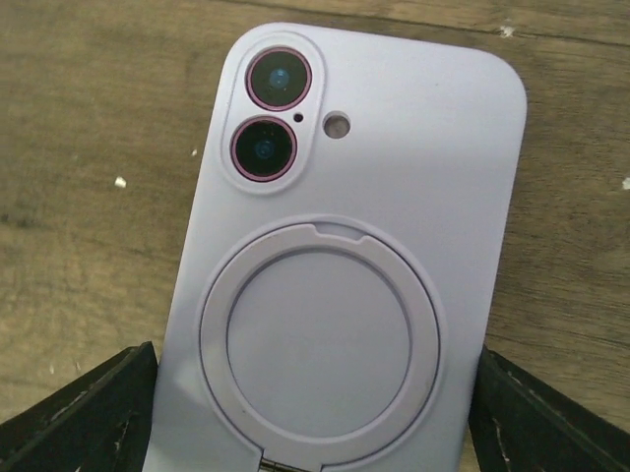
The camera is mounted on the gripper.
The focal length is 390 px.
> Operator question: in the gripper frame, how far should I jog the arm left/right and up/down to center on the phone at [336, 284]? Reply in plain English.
Move the gripper 0.4 centimeters to the right and 2.3 centimeters up.
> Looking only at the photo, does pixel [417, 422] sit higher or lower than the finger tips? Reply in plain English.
In the photo, pixel [417, 422] appears lower than the finger tips.
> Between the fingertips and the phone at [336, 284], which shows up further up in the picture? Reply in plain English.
The phone at [336, 284] is further up in the picture.
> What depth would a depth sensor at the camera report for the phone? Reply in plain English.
9.0 centimeters, roughly.
